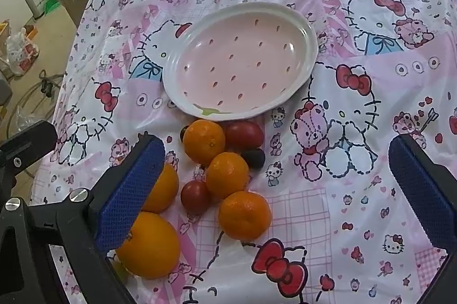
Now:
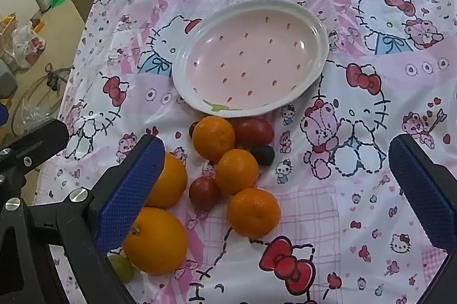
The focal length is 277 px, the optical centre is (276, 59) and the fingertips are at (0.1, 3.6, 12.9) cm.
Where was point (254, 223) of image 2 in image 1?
[245, 226]
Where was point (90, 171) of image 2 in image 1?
[83, 177]
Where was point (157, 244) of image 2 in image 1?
[150, 248]
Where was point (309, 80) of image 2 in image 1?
[299, 82]
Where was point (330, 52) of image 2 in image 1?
[319, 54]
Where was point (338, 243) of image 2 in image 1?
[329, 245]
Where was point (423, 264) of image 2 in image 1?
[417, 264]
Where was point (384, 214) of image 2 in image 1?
[376, 216]
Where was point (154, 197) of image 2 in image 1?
[151, 199]
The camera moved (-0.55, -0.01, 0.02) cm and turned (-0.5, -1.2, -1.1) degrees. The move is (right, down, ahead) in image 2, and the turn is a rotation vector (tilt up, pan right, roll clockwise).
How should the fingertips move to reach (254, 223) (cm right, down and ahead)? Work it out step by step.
In image 1: (245, 226)
Lens distortion: too large to triangulate
Estimated depth: about 18.7 cm
Right of the camera: about -1.7 cm
Down from the camera: about 12.7 cm
From the fingertips = (right, down, depth) - fingertips = (-1.7, 12.7, 18.7) - (0.1, 3.6, 12.9) = (-1.8, 9.1, 5.8) cm
Between the fingers? no
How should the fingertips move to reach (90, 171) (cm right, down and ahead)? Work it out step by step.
In image 1: (83, 177)
Lens distortion: too large to triangulate
Estimated depth: about 24.1 cm
Right of the camera: about -21.0 cm
Down from the camera: about 12.6 cm
From the fingertips = (right, down, depth) - fingertips = (-21.0, 12.6, 24.1) - (0.1, 3.6, 12.9) = (-21.1, 9.0, 11.2) cm
Between the fingers? no
